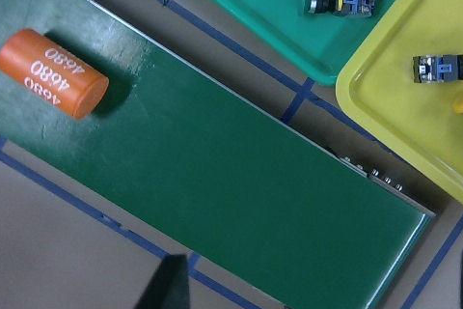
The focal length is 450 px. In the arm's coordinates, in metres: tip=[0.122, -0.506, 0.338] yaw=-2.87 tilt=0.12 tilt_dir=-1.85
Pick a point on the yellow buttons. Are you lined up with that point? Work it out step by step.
Yellow buttons: pixel (450, 68)
Going straight down, the gripper lands at: (284, 159)
Error right in the image ≈ 0.176 m
Error up in the image ≈ 0.086 m
Image right, in the arm's axes = (cos(yaw), sin(yaw)) = (cos(-2.87), sin(-2.87)) = (-0.963, -0.268)
Image up, in the arm's axes = (-sin(yaw), cos(yaw)) = (0.268, -0.963)
Move = error right * image right + error up * image up = 0.176 * (-0.963, -0.268) + 0.086 * (0.268, -0.963) = (-0.146, -0.130) m
Goal = tip + move = (0.122, -0.506) + (-0.146, -0.130) = (-0.024, -0.636) m
Distance to move = sqrt((-0.146)^2 + (-0.130)^2) = 0.195 m
Lined up (within 0.02 m)? 0.195 >= 0.02, so no
